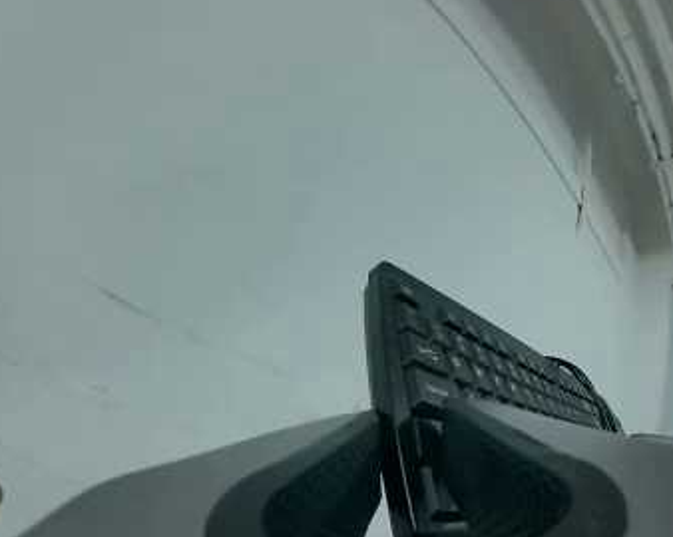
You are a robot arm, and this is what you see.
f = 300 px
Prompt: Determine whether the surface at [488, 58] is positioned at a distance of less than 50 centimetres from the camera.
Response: no

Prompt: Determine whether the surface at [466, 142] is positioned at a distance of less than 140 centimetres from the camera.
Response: yes

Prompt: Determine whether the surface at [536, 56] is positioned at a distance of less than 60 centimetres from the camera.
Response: no

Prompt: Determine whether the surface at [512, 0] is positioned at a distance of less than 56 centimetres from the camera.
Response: no

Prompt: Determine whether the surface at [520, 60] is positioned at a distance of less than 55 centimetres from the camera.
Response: no

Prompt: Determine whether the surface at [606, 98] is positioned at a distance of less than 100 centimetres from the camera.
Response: no

